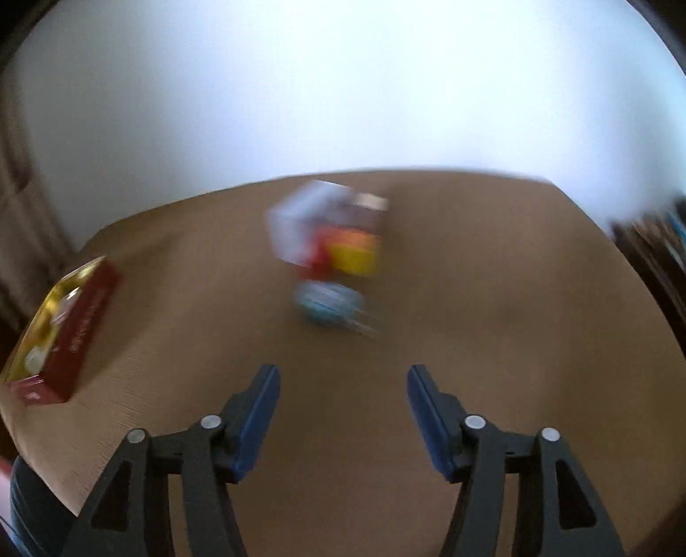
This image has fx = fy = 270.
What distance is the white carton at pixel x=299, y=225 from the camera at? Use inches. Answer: Its depth is about 9.6 inches.
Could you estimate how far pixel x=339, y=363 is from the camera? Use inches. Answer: Estimated at 7.2 inches.
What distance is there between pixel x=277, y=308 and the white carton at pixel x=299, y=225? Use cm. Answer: Roughly 7.8 centimetres in a straight line.
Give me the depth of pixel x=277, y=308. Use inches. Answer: Maybe 9.1 inches.
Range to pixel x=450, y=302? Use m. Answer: It's about 0.209 metres away.
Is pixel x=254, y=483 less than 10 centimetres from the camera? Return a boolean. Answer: False
